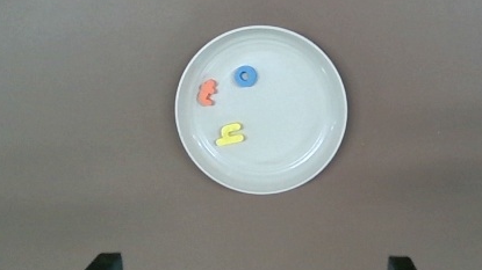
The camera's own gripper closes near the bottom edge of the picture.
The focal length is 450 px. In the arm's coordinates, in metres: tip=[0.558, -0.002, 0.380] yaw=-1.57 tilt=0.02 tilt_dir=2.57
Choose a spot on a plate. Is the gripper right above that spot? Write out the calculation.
Plate: pixel (260, 101)
Where the gripper would land: (279, 111)
Offset right in the picture ≈ -0.022 m
Offset up in the picture ≈ 0.013 m
Picture right, in the arm's axes = (cos(yaw), sin(yaw)) = (cos(-1.57), sin(-1.57)) = (0.001, -1.000)
Picture up, in the arm's axes = (-sin(yaw), cos(yaw)) = (1.000, 0.001)
Move = offset right × picture right + offset up × picture up = -0.022 × (0.001, -1.000) + 0.013 × (1.000, 0.001) = (0.013, 0.022) m
Goal = tip + move = (0.558, -0.002) + (0.013, 0.022) = (0.571, 0.020) m
Length of the move = √(0.013² + 0.022²) = 0.026 m
Lined up (within 0.02 m)? 0.026 ≥ 0.02, so no
